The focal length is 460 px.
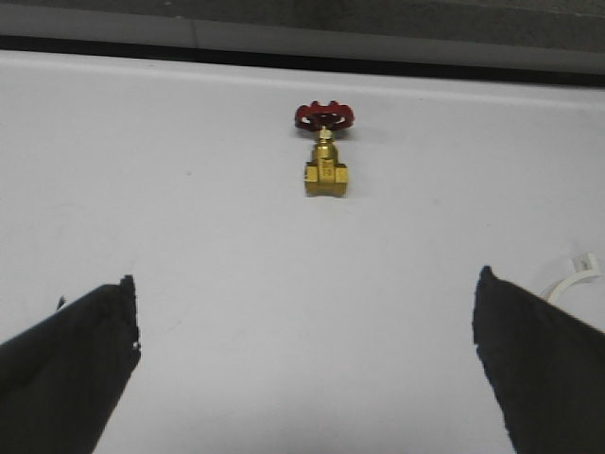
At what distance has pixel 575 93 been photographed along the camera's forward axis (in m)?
0.475

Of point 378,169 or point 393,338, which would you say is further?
point 378,169

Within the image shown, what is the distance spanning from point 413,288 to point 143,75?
305 mm

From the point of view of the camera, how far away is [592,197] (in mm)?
422

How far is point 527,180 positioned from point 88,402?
0.423 m

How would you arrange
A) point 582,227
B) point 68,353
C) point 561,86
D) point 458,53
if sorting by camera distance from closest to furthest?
point 68,353 < point 582,227 < point 458,53 < point 561,86

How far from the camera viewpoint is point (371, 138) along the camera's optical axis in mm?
426

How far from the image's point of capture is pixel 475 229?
397 millimetres

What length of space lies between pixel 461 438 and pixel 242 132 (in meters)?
0.294

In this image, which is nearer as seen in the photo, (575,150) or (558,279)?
(558,279)

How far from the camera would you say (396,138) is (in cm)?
42.8

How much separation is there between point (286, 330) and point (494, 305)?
265 millimetres

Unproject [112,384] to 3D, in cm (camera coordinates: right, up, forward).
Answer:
(-3.5, -3.3, 8.7)

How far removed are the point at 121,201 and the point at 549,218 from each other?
0.363 m

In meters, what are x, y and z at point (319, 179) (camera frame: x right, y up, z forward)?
(0.014, 0.022, 0.378)

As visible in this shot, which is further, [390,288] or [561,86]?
[561,86]

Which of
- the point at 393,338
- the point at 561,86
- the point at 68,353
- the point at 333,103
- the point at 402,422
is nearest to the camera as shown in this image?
the point at 68,353

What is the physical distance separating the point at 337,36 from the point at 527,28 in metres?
0.163

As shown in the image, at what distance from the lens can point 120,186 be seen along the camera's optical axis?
1.246 feet

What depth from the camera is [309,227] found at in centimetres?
38.2

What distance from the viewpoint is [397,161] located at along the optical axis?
418 mm

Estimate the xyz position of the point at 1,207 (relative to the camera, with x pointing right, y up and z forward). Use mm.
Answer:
(-234, -1, 362)

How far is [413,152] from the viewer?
1.390ft
